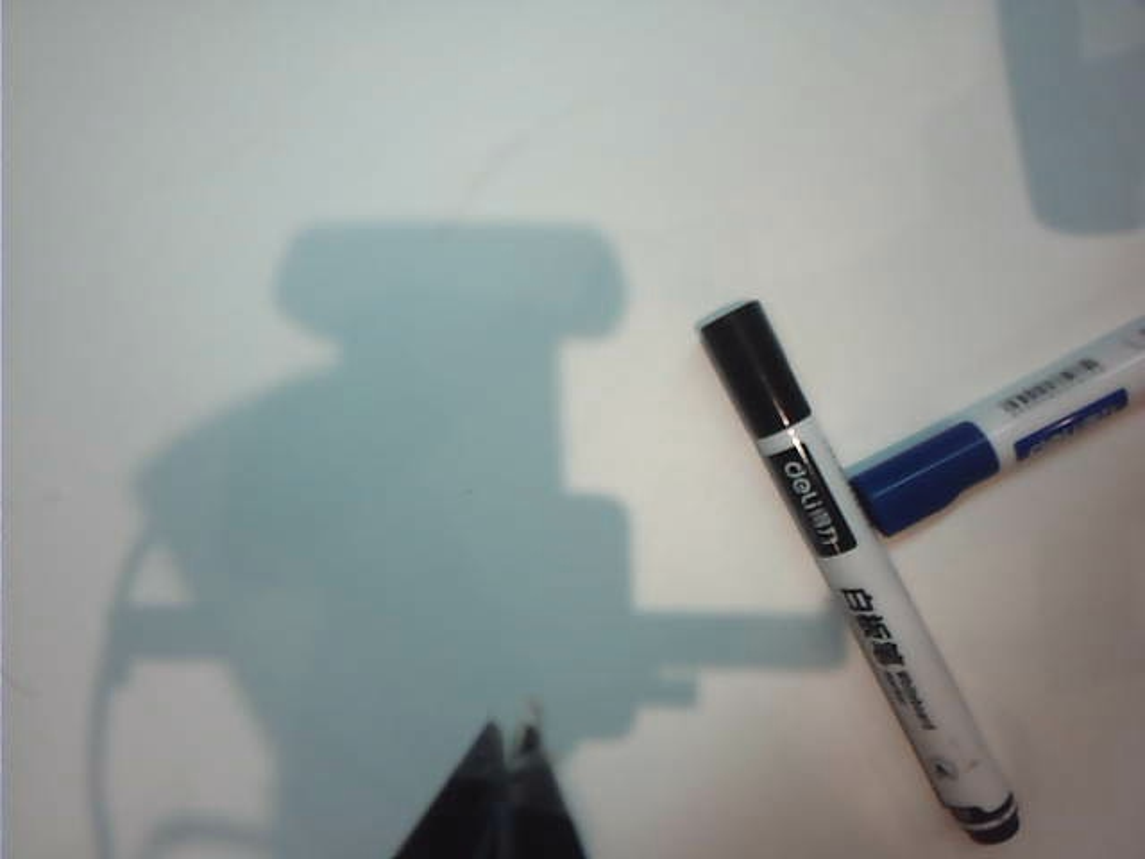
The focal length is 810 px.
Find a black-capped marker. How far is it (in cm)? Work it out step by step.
Pixel: (888, 627)
Opposite edges: (833, 591), (890, 561)
Size in the image = √((890 − 833)² + (591 − 561)²) = 64 px
Real size ≈ 1.5 cm
Depth = focal length × real size ÷ size in the image = 810 × 1.5 ÷ 64 = 19.0 cm
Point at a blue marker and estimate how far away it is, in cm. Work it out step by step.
Pixel: (907, 482)
Opposite edges: (994, 394), (1027, 458)
Size in the image = √((1027 − 994)² + (458 − 394)²) = 72 px
Real size ≈ 1.7 cm
Depth = focal length × real size ÷ size in the image = 810 × 1.7 ÷ 72 = 19.1 cm
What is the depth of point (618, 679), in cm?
21.3
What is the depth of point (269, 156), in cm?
21.1
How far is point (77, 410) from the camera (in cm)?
21.7
